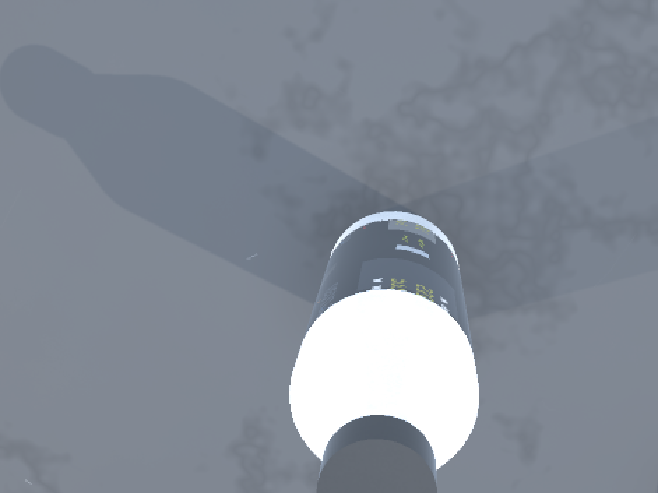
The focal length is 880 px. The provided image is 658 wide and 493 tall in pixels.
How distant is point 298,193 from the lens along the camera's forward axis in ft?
1.260

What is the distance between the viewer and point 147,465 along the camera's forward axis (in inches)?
16.82

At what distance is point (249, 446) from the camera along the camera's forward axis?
42.0 centimetres

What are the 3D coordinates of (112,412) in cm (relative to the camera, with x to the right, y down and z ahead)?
(-10.0, 7.7, 42.1)

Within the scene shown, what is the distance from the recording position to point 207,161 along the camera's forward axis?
384 millimetres

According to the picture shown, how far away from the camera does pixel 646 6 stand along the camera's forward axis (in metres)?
0.349

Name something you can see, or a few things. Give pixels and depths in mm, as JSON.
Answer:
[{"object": "bottle", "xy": [386, 377], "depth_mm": 243}]

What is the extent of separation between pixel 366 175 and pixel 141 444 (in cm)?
16.8

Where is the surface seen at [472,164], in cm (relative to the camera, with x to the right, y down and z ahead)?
(6.2, -3.5, 37.3)

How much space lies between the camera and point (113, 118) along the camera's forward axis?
383mm

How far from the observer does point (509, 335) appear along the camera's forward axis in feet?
1.289

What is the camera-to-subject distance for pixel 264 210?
1.271 ft
